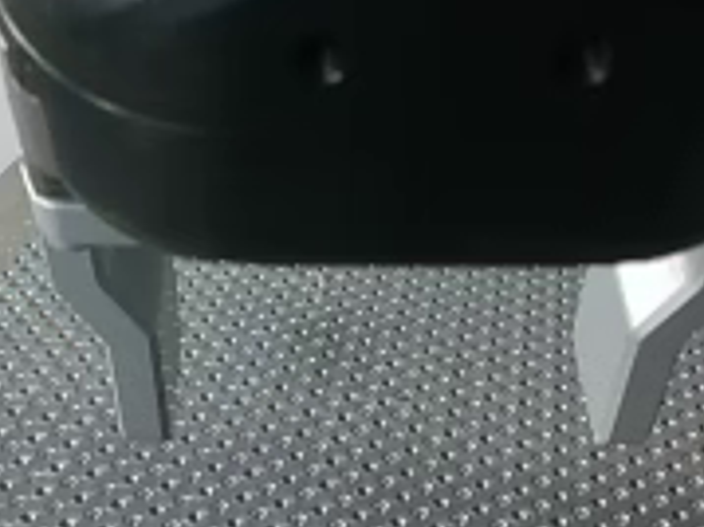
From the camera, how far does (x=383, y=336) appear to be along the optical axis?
743mm

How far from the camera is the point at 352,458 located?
63.4cm

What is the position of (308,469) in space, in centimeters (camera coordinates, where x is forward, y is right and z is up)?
(62.5, -2.3, -10.9)

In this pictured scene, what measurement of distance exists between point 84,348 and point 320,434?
160 millimetres

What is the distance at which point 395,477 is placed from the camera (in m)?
0.624

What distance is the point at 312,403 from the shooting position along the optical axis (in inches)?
26.64

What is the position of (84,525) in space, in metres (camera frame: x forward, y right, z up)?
(0.573, -0.131, -0.128)

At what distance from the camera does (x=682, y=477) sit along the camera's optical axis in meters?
0.641

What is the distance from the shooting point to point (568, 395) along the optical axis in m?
0.699

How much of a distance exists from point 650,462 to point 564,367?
94 millimetres

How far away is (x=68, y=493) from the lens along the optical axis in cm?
59.4

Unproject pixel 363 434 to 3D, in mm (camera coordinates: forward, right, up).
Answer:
(653, 7, -94)

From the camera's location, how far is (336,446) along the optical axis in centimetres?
64.2

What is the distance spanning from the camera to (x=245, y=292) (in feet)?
2.539
